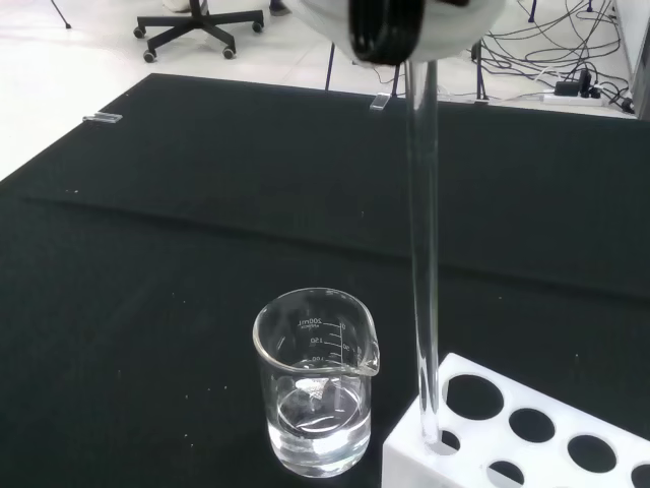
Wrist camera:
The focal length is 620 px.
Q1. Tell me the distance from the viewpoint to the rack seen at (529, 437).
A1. Its depth is about 0.30 meters.

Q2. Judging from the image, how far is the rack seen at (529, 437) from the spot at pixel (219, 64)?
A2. The distance is about 2.85 meters.

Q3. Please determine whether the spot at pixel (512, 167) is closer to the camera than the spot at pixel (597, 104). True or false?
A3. true

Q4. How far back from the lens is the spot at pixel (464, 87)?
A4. Estimated at 2.66 meters.

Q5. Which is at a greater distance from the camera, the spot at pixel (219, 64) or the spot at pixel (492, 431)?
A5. Looks like the spot at pixel (219, 64).

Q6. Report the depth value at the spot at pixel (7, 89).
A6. Its depth is about 2.75 meters.

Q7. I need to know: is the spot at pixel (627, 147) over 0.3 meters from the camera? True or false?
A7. true

